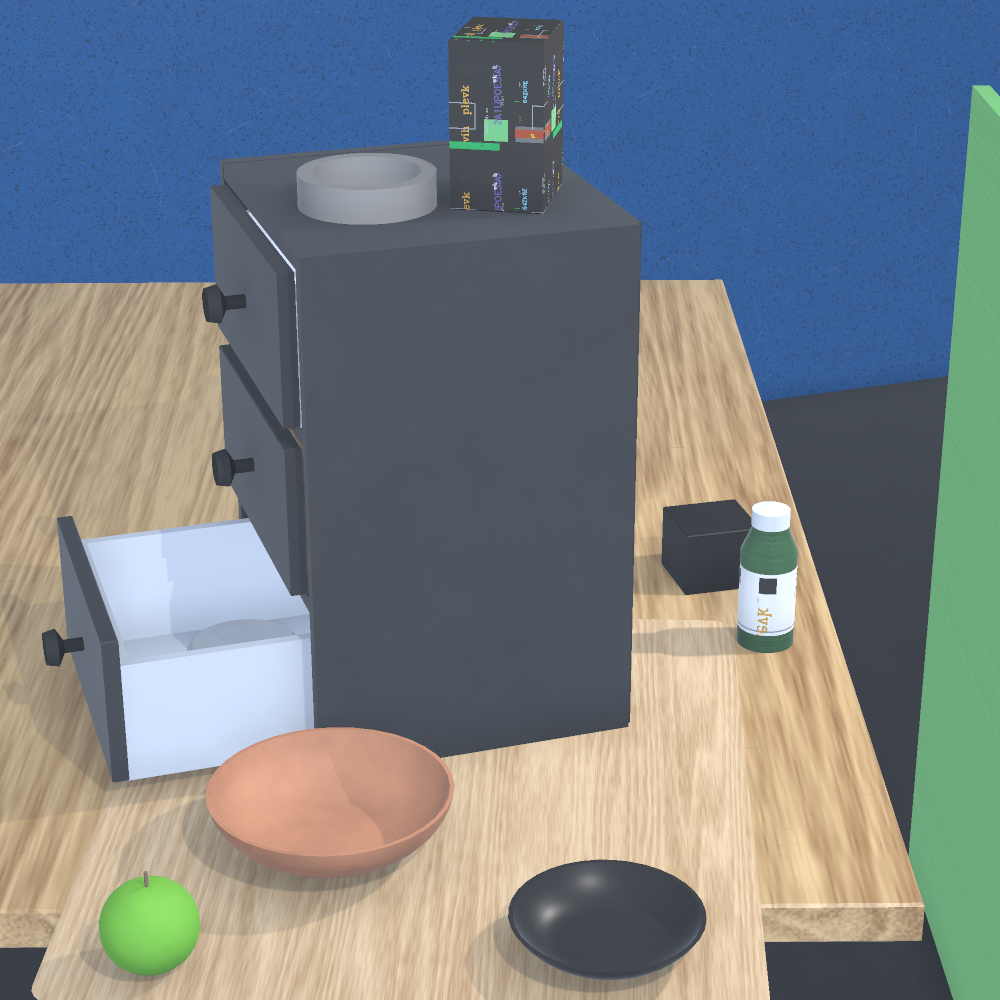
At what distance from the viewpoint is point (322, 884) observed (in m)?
1.47

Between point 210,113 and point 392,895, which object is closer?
point 392,895

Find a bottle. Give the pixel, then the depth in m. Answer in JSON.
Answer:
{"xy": [767, 581], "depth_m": 1.739}

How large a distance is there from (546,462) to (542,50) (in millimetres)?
280

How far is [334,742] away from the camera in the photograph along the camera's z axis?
5.149 feet

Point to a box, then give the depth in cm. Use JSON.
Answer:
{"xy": [506, 114], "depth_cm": 150.2}

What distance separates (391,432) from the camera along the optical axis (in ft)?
4.93

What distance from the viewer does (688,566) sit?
184.8 centimetres

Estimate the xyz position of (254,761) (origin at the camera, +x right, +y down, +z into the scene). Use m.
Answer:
(-0.170, 0.181, 1.547)

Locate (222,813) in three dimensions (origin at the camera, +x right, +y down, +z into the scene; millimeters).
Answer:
(-186, 210, 1499)

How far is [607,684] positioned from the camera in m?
1.64

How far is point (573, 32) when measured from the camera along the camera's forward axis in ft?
13.39

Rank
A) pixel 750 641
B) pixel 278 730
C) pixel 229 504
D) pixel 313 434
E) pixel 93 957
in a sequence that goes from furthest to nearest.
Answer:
pixel 229 504 > pixel 750 641 > pixel 278 730 > pixel 313 434 > pixel 93 957

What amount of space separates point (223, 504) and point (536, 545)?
0.54 m

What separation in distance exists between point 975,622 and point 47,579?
1.14m

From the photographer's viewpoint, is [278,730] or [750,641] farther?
[750,641]

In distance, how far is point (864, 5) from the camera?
4.26m

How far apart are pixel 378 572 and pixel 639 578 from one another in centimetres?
40.3

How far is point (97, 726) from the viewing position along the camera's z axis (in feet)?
5.28
